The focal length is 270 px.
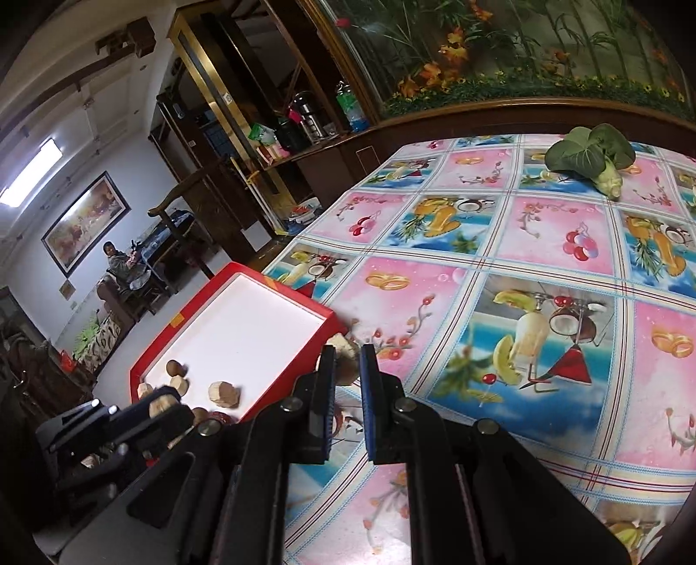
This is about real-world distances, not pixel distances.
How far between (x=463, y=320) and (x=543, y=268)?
9.2 cm

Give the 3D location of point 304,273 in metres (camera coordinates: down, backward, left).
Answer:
(-0.017, -0.355, 0.054)

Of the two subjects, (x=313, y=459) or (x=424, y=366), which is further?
(x=424, y=366)

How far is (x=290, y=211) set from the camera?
213.0 cm

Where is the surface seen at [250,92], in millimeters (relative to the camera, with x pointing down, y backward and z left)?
(-1554, -1634, 757)

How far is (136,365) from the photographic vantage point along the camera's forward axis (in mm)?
320

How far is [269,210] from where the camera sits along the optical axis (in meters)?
2.036

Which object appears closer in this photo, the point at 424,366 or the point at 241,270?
the point at 424,366

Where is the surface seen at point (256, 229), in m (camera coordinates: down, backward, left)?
(-0.756, -3.350, 1.171)

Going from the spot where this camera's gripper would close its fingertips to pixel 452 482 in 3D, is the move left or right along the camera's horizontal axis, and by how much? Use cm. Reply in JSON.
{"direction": "right", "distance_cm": 2.4}

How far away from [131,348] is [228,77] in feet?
10.930

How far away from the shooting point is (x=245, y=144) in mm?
1928

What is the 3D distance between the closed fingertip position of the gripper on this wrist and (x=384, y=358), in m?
0.088

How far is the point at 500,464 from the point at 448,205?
0.336 meters

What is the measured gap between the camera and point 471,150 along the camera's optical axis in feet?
1.327

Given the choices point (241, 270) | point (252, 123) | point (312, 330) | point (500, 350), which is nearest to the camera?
point (500, 350)

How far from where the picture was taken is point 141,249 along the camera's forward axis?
2.949 meters

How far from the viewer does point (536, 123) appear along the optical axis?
721 millimetres

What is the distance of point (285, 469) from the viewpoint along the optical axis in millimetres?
57

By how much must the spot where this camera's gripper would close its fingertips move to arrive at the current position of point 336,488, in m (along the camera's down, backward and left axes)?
(0.098, -0.012, 0.007)

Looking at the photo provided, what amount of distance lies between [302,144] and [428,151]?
1347mm

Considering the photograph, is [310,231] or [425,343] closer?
[425,343]

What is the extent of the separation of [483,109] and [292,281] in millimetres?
1100

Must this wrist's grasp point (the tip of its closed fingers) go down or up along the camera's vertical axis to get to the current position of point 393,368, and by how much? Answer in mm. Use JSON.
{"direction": "down", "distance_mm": 27}

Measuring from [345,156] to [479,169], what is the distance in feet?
3.802

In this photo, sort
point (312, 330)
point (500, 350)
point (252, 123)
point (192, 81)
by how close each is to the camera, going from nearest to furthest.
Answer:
point (500, 350) < point (312, 330) < point (252, 123) < point (192, 81)

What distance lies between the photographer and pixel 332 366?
0.104 meters
